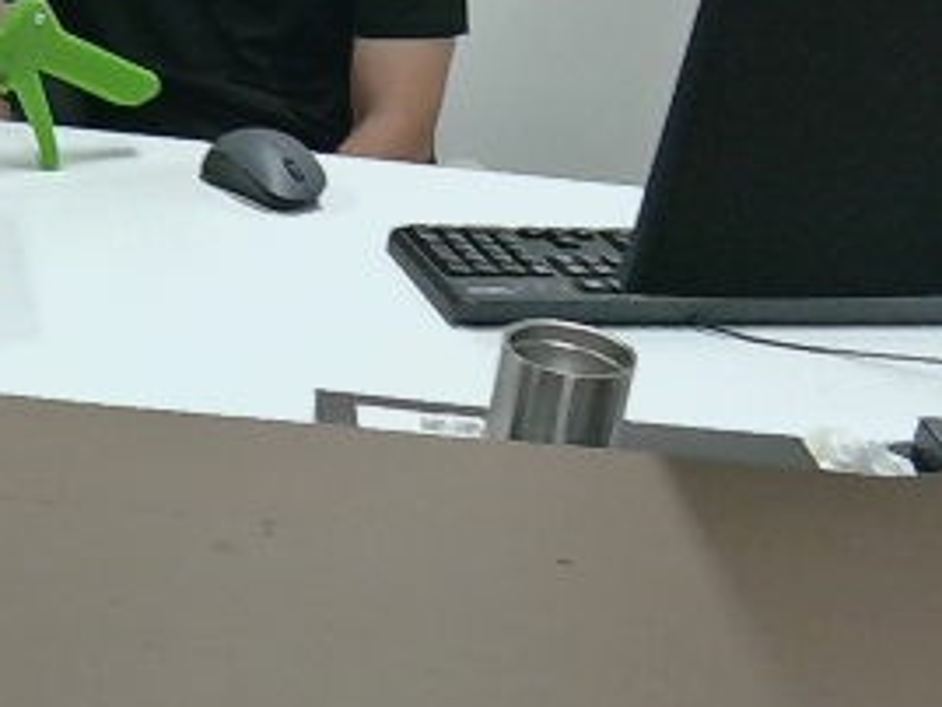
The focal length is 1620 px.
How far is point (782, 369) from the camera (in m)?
0.999
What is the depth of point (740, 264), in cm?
69.2
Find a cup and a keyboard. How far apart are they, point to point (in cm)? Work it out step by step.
Cup: pixel (565, 376), depth ≈ 65.5 cm
Keyboard: pixel (488, 278), depth ≈ 102.7 cm
Gap in the image plane ≈ 7.7 cm
Depth gap = 102.7 - 65.5 = 37.2 cm
Distance = √(gap in the image plane² + depth gap²) = √(7.7² + 37.2²) = 38.0 cm
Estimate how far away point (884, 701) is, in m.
0.497
